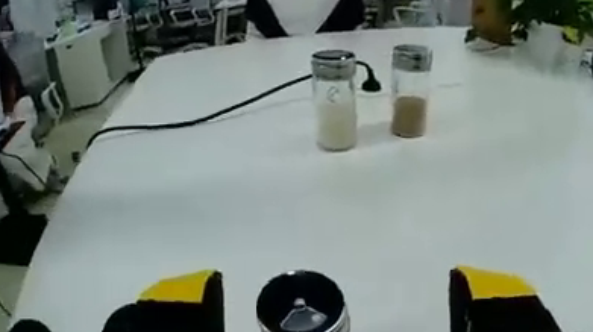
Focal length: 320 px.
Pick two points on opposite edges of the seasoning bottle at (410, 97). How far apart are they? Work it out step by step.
Actual size ≈ 12.6 cm
Edges: (410, 137), (412, 46)
Size in pixels = √((412 − 410)² + (137 − 46)²) = 91 px
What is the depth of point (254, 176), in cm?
36.9
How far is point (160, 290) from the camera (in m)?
0.084
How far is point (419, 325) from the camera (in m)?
0.200
